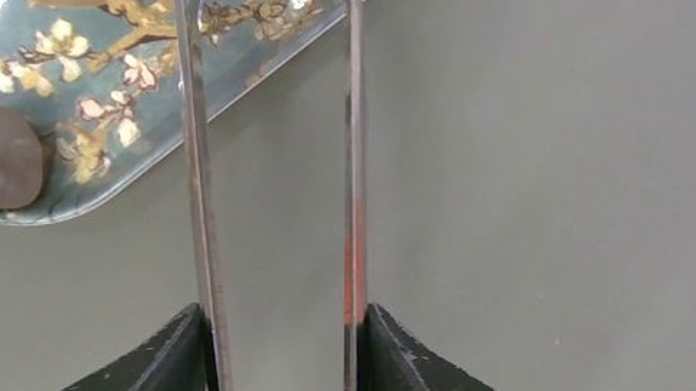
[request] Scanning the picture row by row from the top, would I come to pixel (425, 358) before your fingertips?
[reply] No.
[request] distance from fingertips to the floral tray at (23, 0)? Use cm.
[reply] The fingertips are 13.7 cm from the floral tray at (23, 0).
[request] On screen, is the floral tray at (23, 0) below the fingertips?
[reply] No.
